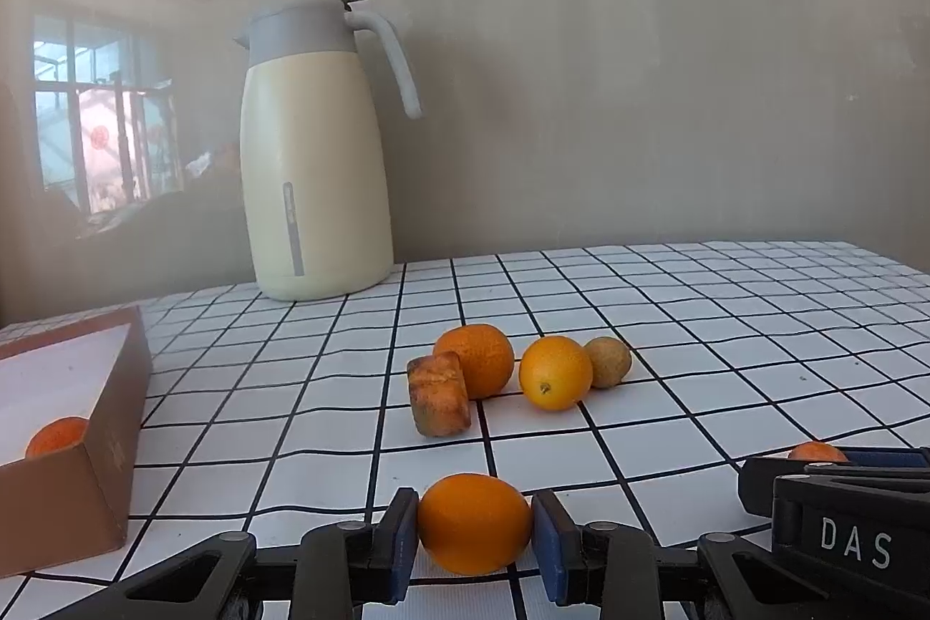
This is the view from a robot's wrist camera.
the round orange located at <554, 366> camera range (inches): 9.2
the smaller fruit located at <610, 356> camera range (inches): 10.0
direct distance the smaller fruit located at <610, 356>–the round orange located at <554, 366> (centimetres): 3.7
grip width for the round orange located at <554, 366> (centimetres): 3.3
